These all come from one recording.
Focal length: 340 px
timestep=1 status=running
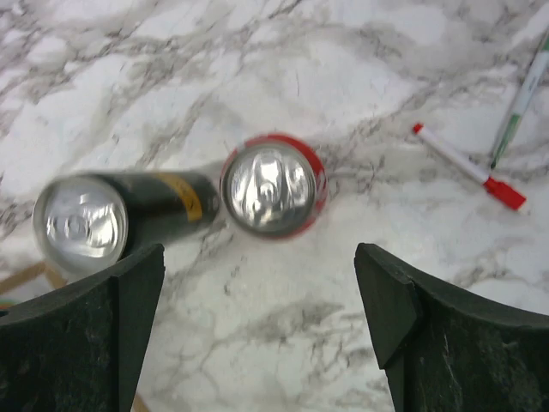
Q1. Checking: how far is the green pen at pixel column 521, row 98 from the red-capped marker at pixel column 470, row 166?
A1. Around 6.3cm, point to point.

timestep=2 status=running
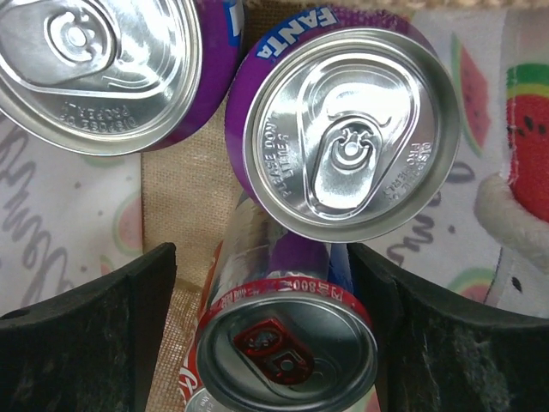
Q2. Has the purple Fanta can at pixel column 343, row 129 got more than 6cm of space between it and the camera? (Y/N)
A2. Y

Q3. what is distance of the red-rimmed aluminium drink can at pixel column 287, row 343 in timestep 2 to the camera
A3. Maybe 9.1cm.

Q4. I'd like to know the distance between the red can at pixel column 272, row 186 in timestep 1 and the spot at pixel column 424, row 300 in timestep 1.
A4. My estimate is 11.2cm.

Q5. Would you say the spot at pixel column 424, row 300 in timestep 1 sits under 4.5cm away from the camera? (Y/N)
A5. N

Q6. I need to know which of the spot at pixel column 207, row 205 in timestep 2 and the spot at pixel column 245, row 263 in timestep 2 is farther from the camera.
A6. I'd go with the spot at pixel column 207, row 205 in timestep 2.

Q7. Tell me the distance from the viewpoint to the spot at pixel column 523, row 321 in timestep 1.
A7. Looks like 6.4cm.

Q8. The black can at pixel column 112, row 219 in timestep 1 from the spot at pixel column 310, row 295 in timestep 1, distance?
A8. It's about 19.9cm.

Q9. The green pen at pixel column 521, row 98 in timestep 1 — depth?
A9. Close to 26.0cm.

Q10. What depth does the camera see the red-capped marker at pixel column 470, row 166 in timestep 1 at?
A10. Looks like 27.1cm.

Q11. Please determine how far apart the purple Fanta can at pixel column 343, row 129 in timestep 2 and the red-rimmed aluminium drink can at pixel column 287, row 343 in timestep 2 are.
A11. 5.8cm or so.

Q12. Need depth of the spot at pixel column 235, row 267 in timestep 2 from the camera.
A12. About 10.1cm from the camera.

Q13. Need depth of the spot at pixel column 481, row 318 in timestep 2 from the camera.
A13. Estimated at 6.7cm.

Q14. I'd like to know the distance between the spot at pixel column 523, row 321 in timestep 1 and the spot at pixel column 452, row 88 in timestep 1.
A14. Around 25.8cm.

